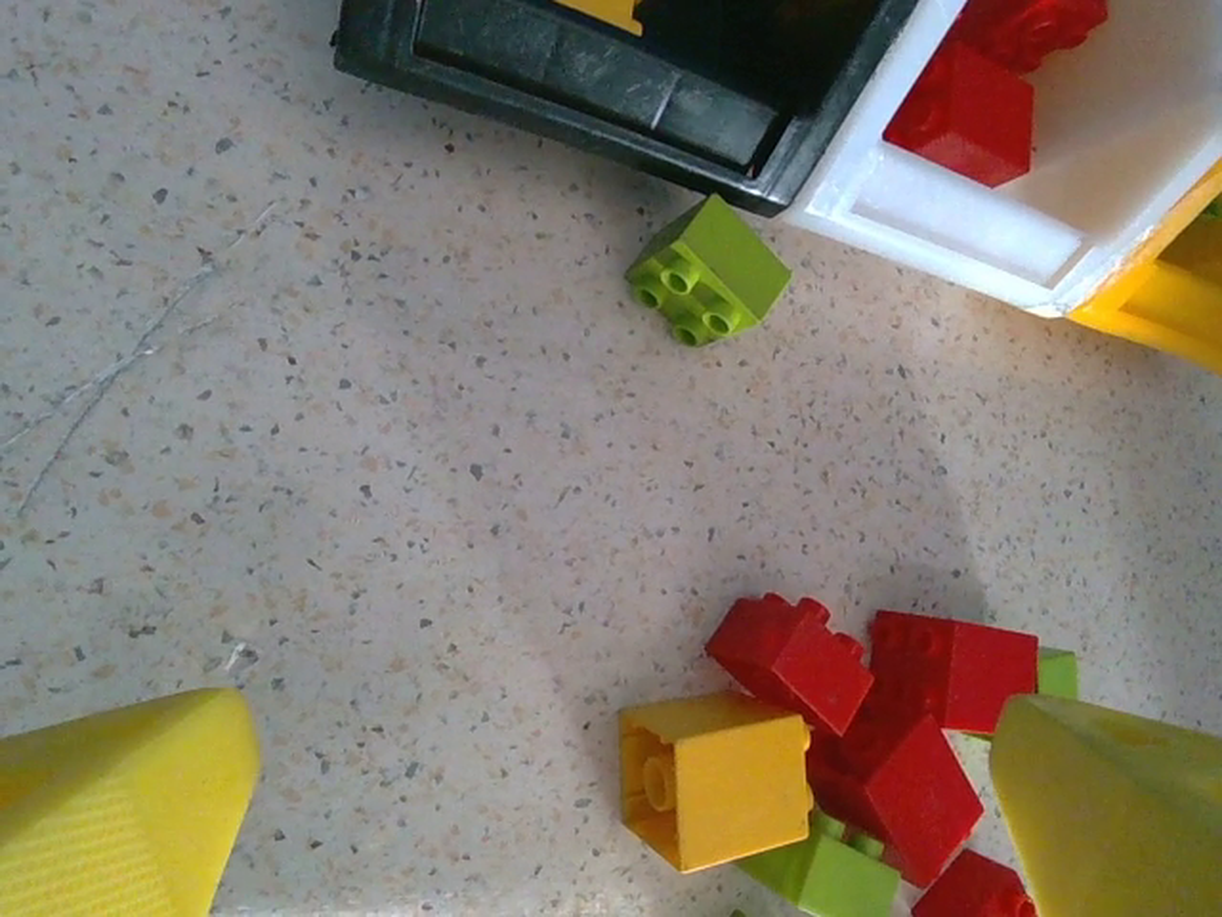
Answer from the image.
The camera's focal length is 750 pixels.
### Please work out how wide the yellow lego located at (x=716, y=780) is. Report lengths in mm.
49 mm.

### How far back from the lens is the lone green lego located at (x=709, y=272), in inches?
7.5 in.

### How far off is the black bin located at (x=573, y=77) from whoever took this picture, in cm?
17.2 cm.

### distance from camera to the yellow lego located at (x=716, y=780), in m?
0.180 m.

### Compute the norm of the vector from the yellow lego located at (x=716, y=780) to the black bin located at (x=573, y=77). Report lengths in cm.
17.1 cm.

